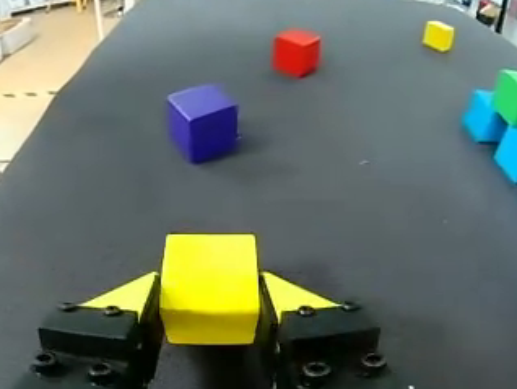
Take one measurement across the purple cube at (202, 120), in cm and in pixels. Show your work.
Physical size ~ 4.3 cm
Opposite edges: (202, 87), (202, 161)
Size in pixels = 161 - 87 = 74 px
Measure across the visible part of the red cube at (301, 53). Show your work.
Physical size ~ 4.0 cm
Opposite edges: (273, 53), (319, 53)
Size in pixels = 319 - 273 = 46 px
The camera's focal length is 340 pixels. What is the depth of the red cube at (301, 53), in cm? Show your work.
Distance from the camera = focal length * physical size / size in pixels = 340 * 4.0 / 46 = 29.6 cm
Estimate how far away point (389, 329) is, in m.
0.111
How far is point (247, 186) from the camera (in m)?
0.179
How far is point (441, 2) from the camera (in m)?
3.656
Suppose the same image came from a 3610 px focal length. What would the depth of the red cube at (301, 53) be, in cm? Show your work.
Distance from the camera = focal length * physical size / size in pixels = 3610 * 4.0 / 46 = 313.9 cm
